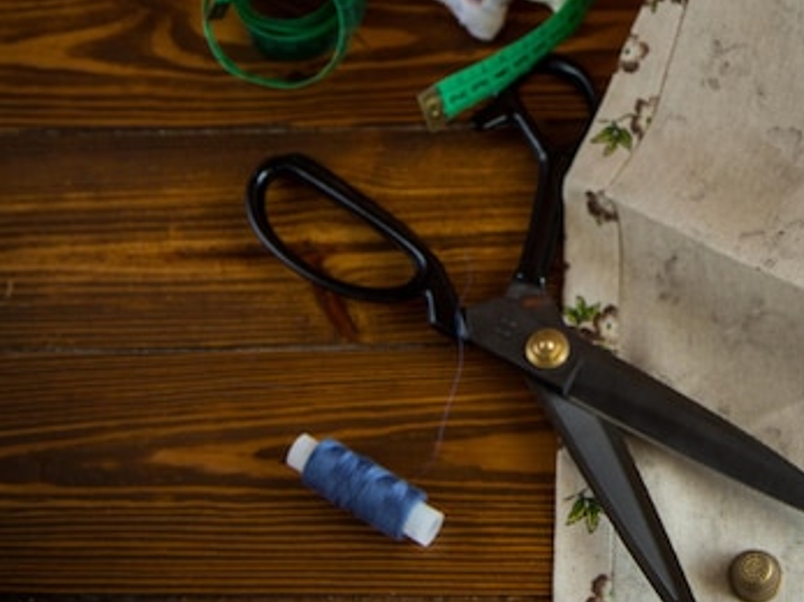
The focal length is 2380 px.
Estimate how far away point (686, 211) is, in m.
0.827
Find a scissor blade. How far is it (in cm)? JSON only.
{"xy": [642, 404], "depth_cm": 78.6}
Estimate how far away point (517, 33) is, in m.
0.888
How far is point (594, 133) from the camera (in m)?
0.846
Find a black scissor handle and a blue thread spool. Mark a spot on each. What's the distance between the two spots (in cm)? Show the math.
Black scissor handle: at (545, 160), depth ~ 84.0 cm
Blue thread spool: at (364, 489), depth ~ 80.7 cm
Offset across the image ~ 12.7 cm
Depth offset = 84.0 - 80.7 = 3.3 cm
Distance = sqrt(offset across the image**2 + depth offset**2) = sqrt(12.7**2 + 3.3**2) = 13.1 cm
